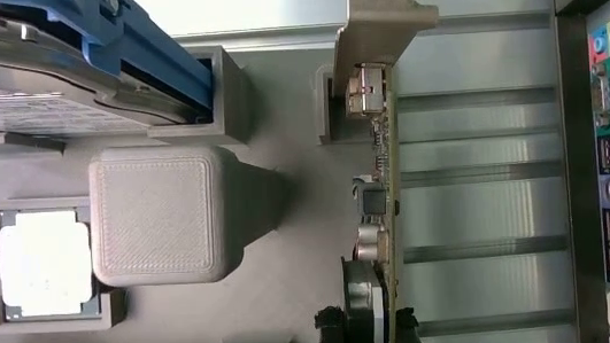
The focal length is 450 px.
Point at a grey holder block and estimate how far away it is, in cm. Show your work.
Location: (177, 210)
Endpoints: (185, 146), (192, 282)
Size in pixels = √((192 - 185)² + (282 - 146)²) = 136 px
Real size ≈ 2.7 cm
Depth = focal length · real size / size in pixels = 450 · 2.7 / 136 = 8.9 cm
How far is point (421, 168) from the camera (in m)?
0.239
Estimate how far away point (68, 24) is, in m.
0.091
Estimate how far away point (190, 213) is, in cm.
9.0
